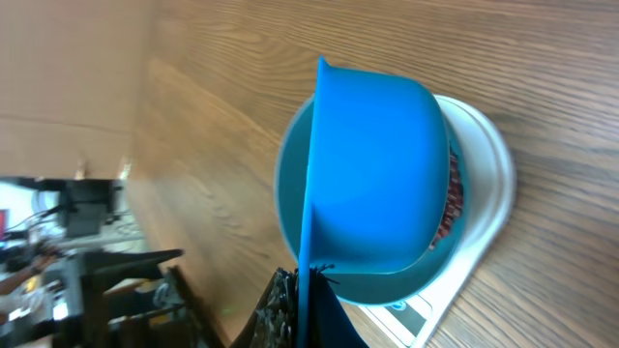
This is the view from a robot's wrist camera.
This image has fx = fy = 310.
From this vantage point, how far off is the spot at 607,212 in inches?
It's roughly 8.1 inches from the lens.
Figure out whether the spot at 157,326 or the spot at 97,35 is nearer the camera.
The spot at 157,326 is closer to the camera.
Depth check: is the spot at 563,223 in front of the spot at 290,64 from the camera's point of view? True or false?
true
